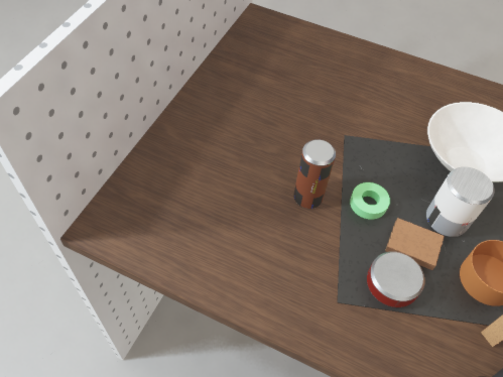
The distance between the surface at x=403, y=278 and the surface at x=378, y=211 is 5.4 in.
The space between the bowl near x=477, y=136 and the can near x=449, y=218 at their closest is 0.6 in.
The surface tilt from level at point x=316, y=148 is 0 degrees.
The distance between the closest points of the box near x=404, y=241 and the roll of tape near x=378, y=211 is 0.9 in.
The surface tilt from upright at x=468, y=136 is 44 degrees.
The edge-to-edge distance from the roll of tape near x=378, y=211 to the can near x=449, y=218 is 2.7 in.
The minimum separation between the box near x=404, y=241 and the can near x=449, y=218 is 0.4 in.
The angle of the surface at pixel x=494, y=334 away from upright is 0 degrees.
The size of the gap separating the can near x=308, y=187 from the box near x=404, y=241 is 5.1 in.
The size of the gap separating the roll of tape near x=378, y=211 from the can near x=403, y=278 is 3.2 in.
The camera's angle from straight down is 35 degrees.
